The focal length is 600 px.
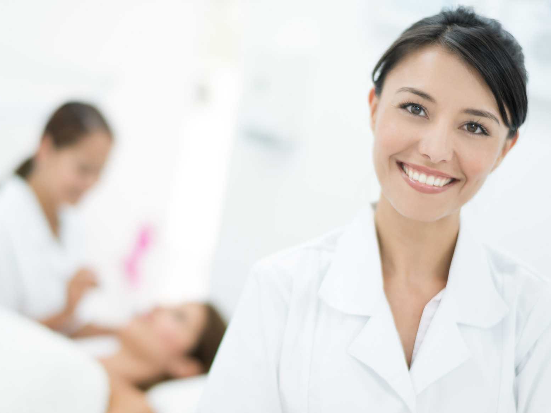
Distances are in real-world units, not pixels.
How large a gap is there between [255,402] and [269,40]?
1364mm

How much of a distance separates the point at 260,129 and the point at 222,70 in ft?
5.08

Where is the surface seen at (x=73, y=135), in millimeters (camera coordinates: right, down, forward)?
(-664, -234, 1934)

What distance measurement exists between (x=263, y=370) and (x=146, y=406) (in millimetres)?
915

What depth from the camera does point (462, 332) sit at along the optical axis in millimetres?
910

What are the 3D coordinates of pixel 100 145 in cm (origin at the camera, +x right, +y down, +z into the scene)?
(-58, -20, 196)

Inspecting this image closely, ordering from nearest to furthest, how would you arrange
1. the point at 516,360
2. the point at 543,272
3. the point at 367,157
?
the point at 516,360, the point at 543,272, the point at 367,157

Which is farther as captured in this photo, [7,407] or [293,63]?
[293,63]

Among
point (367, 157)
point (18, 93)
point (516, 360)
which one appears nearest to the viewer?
point (516, 360)

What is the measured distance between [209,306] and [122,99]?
1.71 metres

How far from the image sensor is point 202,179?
3.43 meters

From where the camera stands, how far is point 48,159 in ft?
6.57

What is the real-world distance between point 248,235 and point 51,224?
0.71m

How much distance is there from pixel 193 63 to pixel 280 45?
65.2 inches

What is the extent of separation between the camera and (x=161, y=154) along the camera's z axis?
138 inches

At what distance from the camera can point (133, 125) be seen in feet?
11.0

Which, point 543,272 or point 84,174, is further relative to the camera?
point 84,174

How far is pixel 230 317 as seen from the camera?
2102mm

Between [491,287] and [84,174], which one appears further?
[84,174]

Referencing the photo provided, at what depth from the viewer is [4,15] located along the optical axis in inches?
113

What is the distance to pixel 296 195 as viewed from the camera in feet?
5.86

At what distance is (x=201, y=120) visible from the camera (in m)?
3.46

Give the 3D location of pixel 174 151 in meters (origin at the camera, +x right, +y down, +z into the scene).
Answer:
(-0.61, -0.33, 3.55)
